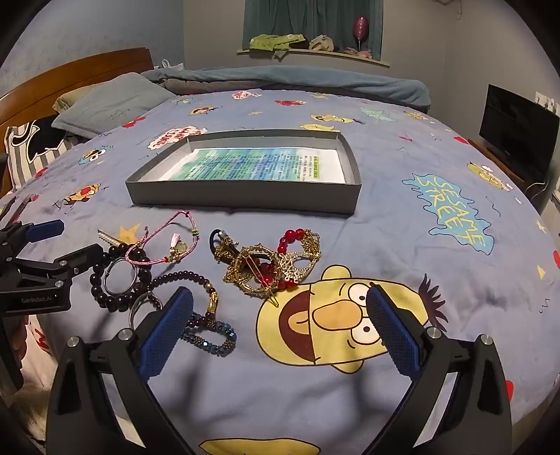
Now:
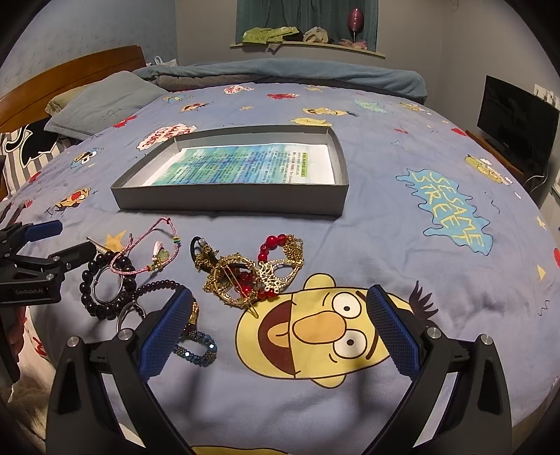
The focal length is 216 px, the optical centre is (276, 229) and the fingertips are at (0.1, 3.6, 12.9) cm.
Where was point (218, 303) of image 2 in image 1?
[237, 293]
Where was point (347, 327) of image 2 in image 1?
[363, 315]
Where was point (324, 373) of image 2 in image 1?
[343, 359]
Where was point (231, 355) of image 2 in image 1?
[251, 344]
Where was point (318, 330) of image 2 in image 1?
[336, 317]
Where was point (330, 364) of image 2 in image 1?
[349, 350]
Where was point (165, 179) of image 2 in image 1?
[180, 176]
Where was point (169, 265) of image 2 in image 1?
[187, 257]
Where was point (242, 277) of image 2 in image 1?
[263, 268]
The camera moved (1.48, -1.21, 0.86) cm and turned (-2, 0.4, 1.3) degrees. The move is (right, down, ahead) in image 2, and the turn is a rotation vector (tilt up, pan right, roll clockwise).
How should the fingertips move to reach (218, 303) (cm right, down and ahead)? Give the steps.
Match in image 1: (237, 293)
Lens distortion: too large to triangulate
Depth ≈ 15.6 cm
Right of the camera ≈ -4.5 cm
Down from the camera ≈ 5.8 cm
Offset = (right, down, depth) − fingertips = (-4.5, 5.8, 15.6) − (0.1, 3.6, 12.9) = (-4.6, 2.2, 2.7) cm
Is that point where the fingertips would close? no
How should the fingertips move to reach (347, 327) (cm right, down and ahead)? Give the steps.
Match in image 1: (363, 315)
Lens distortion: noticeable, but triangulation still works here
Without the rotation = (363, 315) rotated by (2, -0.4, -1.3) degrees = (362, 304)
Disparity in y = 304 − 327 = -23 px
Pixels from centre = 304 − 229 = 75 px
Depth = (focal length × move down − pixels from centre × move ahead) ÷ disparity = (216 × (-1.21) − 75 × 0.86) ÷ (-23) = (-261.36 − 64.5) ÷ (-23) = -325.86 ÷ (-23) = 14.2 cm
Right of the camera ≈ 5.3 cm
Down from the camera ≈ 7.3 cm
Offset = (right, down, depth) − fingertips = (5.3, 7.3, 14.2) − (0.1, 3.6, 12.9) = (5.2, 3.7, 1.3) cm
Is that point where the fingertips would close? no
